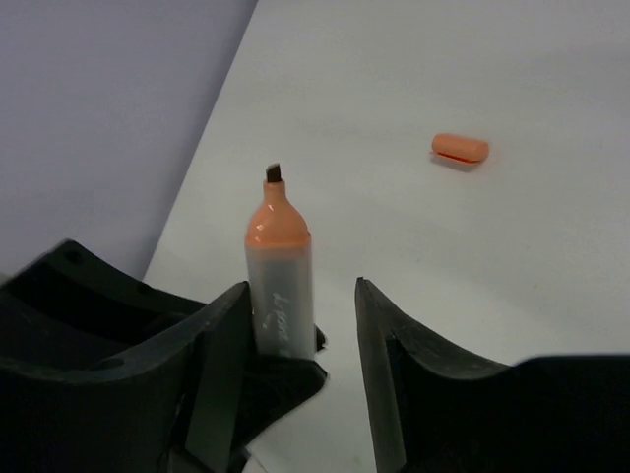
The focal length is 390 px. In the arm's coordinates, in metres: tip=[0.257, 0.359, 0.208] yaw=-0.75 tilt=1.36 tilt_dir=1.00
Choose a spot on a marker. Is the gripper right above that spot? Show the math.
Marker: at (279, 286)
Going straight down, the gripper lands at: (303, 289)
Error right in the picture: about 0.000 m
Error up in the picture: about -0.001 m
Picture right, in the arm's axes = (cos(yaw), sin(yaw)) = (cos(-0.75), sin(-0.75)) = (0.732, -0.682)
Picture up, in the arm's axes = (-sin(yaw), cos(yaw)) = (0.682, 0.732)
Move = error right * picture right + error up * picture up = 0.000 * (0.732, -0.682) + (-0.001) * (0.682, 0.732) = (-0.001, -0.001) m
Target = tip + move = (0.257, 0.359) + (-0.001, -0.001) = (0.256, 0.358) m
Length of the move = sqrt((-0.001)^2 + (-0.001)^2) = 0.001 m
Lined up (within 0.02 m)? 0.001 < 0.02, so yes
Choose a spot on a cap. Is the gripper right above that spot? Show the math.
Cap: at (460, 148)
Going straight down, the gripper lands at: (303, 289)
Error right in the picture: about 0.023 m
Error up in the picture: about 0.143 m
Picture right, in the arm's axes = (cos(yaw), sin(yaw)) = (cos(-0.75), sin(-0.75)) = (0.732, -0.682)
Picture up, in the arm's axes = (-sin(yaw), cos(yaw)) = (0.682, 0.732)
Move = error right * picture right + error up * picture up = 0.023 * (0.732, -0.682) + 0.143 * (0.682, 0.732) = (0.114, 0.089) m
Target = tip + move = (0.257, 0.359) + (0.114, 0.089) = (0.371, 0.448) m
Length of the move = sqrt(0.114^2 + 0.089^2) = 0.145 m
Lined up (within 0.02 m)? 0.145 >= 0.02, so no
